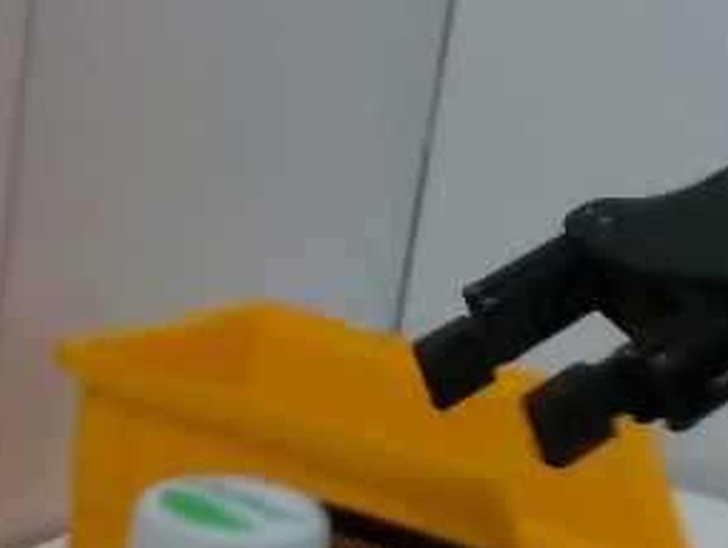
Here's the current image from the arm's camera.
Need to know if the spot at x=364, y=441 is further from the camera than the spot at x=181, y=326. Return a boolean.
false

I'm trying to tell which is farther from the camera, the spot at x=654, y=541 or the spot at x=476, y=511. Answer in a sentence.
When the spot at x=654, y=541 and the spot at x=476, y=511 are compared by camera distance, the farther is the spot at x=654, y=541.

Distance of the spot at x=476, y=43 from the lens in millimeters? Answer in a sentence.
The spot at x=476, y=43 appears at a camera distance of 948 mm.

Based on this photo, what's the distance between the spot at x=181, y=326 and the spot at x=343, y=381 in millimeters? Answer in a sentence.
The spot at x=181, y=326 and the spot at x=343, y=381 sit about 77 mm from each other.

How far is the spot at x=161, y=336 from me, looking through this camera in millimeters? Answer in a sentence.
In this image, the depth of the spot at x=161, y=336 is roughly 605 mm.

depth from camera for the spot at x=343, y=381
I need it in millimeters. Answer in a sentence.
The range from the camera to the spot at x=343, y=381 is 649 mm.

